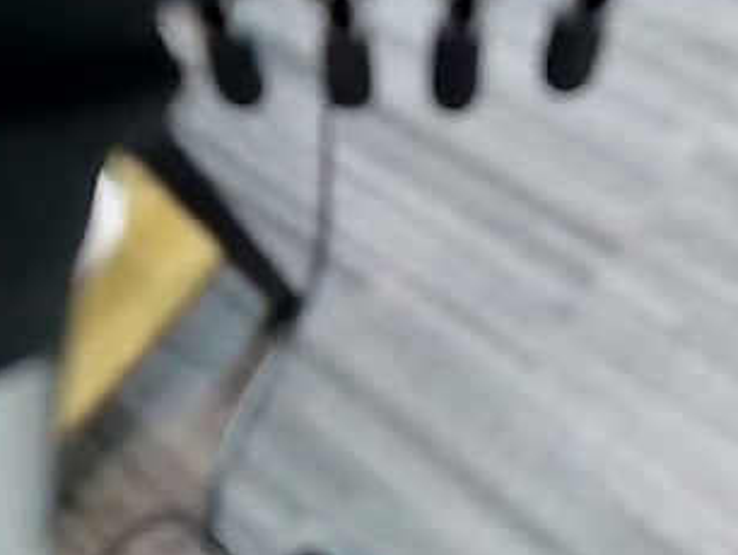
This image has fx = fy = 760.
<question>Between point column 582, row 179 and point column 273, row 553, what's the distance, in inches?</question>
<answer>Best guess: 15.9 in.</answer>
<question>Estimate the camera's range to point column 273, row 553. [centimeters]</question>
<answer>59.3 cm, roughly.</answer>
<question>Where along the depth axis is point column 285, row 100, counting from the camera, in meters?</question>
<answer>Close to 0.757 m.</answer>
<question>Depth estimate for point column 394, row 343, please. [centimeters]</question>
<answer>Its depth is about 64.1 cm.</answer>
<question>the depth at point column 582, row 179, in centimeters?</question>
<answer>Looks like 67.2 cm.</answer>
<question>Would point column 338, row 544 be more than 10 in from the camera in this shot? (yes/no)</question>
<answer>Yes</answer>
